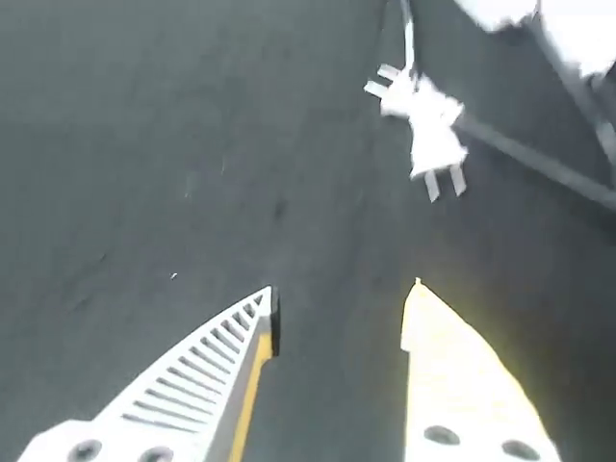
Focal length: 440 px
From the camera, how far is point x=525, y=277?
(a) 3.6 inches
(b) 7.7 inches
(b) 7.7 inches
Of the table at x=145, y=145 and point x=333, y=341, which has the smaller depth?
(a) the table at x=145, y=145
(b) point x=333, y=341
(b) point x=333, y=341
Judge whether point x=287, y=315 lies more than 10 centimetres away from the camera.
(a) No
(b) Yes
(b) Yes
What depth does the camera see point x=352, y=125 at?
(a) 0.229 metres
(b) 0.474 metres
(a) 0.229 metres
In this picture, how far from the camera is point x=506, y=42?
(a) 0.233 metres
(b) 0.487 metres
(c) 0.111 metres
(a) 0.233 metres
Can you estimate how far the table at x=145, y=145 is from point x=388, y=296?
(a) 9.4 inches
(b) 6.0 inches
(b) 6.0 inches
